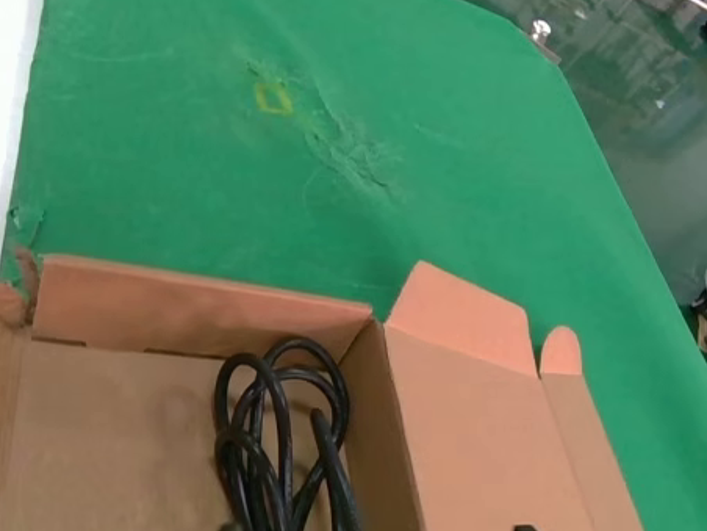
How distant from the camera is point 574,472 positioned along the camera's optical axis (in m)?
0.420

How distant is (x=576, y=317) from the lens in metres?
0.530

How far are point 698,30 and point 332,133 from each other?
15.683ft

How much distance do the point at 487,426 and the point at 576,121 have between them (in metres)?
0.501

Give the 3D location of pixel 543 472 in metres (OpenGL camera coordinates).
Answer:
(0.126, -0.137, -0.399)

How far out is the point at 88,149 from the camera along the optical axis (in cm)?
38.8

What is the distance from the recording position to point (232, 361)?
1.019 ft

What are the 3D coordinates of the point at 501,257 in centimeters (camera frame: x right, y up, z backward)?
(12.5, 0.6, -52.7)

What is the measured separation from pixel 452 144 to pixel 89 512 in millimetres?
450

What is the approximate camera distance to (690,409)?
20.51 inches

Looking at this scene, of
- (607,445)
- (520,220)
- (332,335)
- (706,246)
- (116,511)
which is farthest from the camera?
(706,246)

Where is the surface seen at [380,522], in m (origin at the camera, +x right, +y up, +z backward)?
(0.014, -0.133, -0.309)

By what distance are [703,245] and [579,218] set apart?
7.676 feet

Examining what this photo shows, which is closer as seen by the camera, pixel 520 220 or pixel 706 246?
pixel 520 220

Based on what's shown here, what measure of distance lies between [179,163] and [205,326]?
0.471ft

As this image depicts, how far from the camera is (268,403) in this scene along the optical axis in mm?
335

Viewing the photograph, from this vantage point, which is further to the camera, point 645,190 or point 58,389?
point 645,190

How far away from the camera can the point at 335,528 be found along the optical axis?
0.944 ft

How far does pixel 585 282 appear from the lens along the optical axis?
0.566 meters

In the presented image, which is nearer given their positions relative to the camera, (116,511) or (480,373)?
(116,511)

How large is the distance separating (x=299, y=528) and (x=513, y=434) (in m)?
0.168

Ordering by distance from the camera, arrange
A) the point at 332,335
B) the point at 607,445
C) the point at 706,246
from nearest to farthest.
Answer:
1. the point at 332,335
2. the point at 607,445
3. the point at 706,246

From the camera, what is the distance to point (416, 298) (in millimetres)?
371
